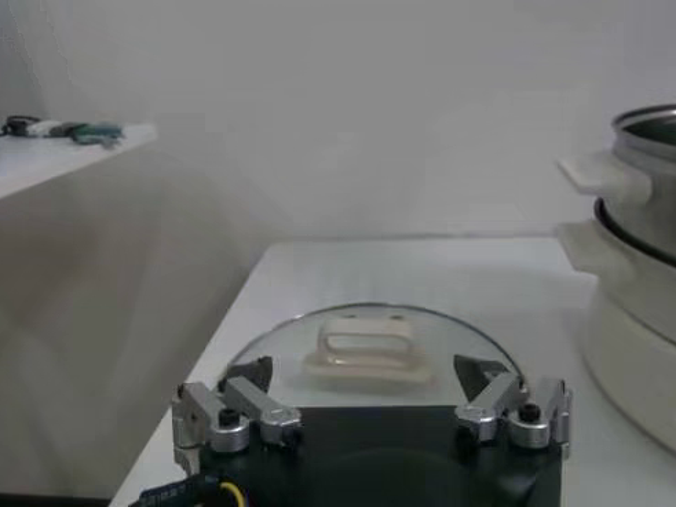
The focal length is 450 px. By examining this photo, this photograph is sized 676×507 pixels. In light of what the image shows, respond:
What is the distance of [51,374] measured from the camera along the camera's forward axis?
3.045ft

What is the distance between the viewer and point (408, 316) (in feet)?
1.666

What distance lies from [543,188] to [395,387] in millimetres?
428

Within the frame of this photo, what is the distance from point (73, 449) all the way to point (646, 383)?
1.123 metres

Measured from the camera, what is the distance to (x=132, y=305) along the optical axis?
838mm

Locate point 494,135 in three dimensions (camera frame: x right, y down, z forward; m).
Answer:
(0.228, -0.170, 0.654)

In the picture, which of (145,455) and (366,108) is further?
(366,108)

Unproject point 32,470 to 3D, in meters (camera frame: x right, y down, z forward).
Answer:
(-0.720, 0.510, 1.055)

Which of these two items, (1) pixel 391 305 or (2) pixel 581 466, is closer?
(2) pixel 581 466

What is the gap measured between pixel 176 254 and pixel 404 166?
41.5cm

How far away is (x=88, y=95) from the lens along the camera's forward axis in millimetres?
705

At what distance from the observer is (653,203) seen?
29.9 centimetres

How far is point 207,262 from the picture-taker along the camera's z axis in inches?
30.97

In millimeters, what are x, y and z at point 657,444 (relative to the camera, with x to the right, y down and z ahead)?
(240, 143, 333)

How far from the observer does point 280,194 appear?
72.7 cm

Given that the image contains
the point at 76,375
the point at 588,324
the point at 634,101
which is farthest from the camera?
the point at 76,375

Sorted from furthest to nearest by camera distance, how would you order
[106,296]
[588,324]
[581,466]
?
[106,296], [588,324], [581,466]

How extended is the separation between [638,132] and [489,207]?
30.0 cm

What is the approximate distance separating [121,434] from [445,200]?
2.751 ft

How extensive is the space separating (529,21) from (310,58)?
298 mm

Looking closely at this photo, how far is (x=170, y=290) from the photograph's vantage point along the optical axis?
81.7 centimetres

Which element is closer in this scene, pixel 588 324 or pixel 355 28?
pixel 588 324

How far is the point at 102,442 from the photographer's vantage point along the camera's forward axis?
990 millimetres
